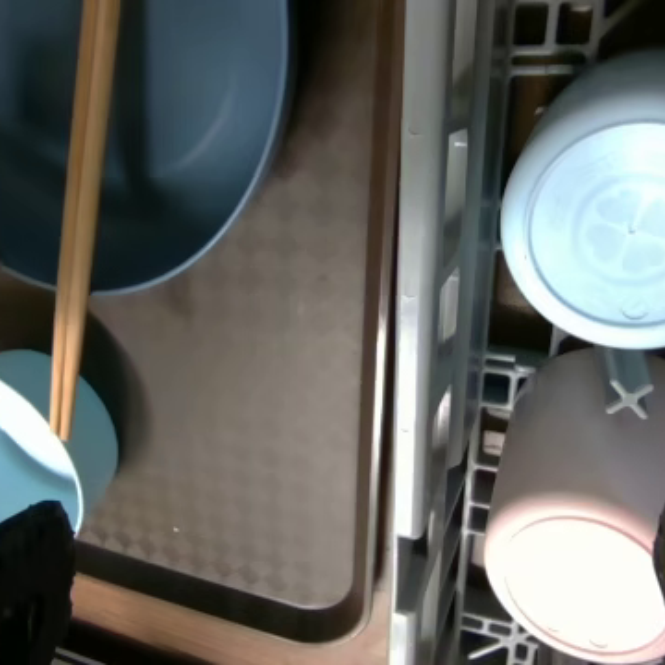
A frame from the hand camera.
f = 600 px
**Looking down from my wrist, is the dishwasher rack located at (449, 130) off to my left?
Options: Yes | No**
No

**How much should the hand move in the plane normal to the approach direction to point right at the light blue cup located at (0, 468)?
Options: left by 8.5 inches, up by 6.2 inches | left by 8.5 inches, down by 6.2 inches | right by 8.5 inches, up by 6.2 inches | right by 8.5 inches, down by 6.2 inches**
left by 8.5 inches, down by 6.2 inches

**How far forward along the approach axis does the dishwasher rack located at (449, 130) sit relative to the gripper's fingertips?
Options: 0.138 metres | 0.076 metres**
0.076 metres

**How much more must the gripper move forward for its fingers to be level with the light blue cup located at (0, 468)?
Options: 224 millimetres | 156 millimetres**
224 millimetres

